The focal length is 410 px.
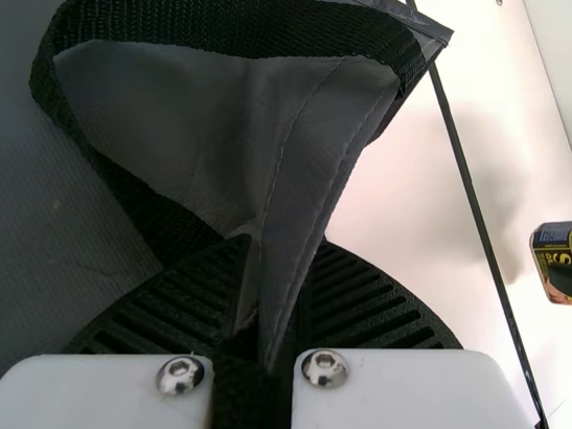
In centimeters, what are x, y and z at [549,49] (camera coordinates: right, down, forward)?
(43.9, -27.5, 65.2)

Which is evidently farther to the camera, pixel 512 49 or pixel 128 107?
pixel 512 49

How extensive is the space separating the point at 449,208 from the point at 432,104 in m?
0.132

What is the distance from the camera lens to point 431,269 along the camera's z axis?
0.434 meters

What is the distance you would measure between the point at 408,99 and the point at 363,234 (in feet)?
0.604

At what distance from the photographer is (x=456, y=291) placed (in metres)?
0.445

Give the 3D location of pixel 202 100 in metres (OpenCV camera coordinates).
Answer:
(-0.048, -0.065, 0.235)

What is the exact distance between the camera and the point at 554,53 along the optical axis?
2.126ft

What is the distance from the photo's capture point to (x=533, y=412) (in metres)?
0.471

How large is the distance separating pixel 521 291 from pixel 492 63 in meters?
0.328

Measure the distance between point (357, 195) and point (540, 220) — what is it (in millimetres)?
332

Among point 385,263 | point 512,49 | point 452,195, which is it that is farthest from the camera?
point 512,49

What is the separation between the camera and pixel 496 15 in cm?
61.2

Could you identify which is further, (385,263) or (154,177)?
(385,263)

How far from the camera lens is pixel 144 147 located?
0.221 meters

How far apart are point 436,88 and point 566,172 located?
30.2 cm

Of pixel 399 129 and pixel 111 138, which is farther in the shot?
pixel 399 129

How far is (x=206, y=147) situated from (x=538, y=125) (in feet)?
1.925

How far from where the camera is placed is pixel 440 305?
430 mm

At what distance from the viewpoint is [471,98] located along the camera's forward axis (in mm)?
535

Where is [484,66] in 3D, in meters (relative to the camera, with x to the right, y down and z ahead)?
(0.286, -0.213, 0.568)

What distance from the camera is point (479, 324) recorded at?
0.452 meters

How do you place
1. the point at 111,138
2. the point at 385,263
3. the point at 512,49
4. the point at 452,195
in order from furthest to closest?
the point at 512,49, the point at 452,195, the point at 385,263, the point at 111,138
